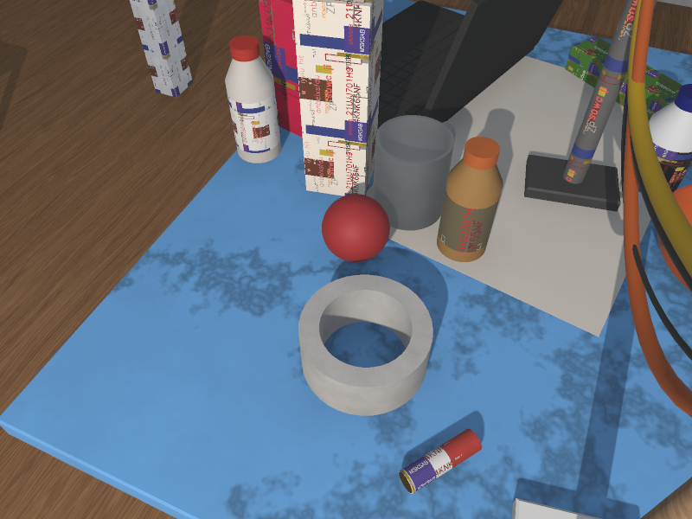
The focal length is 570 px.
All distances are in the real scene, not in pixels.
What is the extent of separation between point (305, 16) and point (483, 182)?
0.687 ft

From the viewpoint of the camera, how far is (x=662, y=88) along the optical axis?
71.2 centimetres

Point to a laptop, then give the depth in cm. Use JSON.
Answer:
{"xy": [469, 58], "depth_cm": 62.0}

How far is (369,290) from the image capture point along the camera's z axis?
0.493 metres

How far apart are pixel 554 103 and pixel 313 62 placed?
38.5cm

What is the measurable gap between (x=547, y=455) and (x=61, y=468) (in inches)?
43.10

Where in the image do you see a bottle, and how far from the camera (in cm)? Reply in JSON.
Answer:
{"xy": [252, 102], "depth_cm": 61.5}

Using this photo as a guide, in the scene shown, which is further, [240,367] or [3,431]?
[3,431]

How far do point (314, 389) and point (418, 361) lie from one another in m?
0.092

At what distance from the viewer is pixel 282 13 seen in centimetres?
59.9

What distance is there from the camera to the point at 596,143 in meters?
0.589

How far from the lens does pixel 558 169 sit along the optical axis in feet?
2.115

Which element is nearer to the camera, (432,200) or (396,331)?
(396,331)

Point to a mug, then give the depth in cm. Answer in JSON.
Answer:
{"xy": [411, 181], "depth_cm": 55.3}

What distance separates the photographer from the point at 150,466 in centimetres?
44.2

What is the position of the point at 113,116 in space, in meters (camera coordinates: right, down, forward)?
(-0.811, -0.500, 2.003)

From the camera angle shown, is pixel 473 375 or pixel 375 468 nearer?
pixel 375 468

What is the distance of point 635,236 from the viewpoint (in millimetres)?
395

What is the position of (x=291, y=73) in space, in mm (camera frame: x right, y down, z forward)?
(-61, -210, 647)

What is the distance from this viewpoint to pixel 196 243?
0.594m

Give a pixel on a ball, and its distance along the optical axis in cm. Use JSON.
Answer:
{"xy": [355, 227], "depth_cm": 52.8}
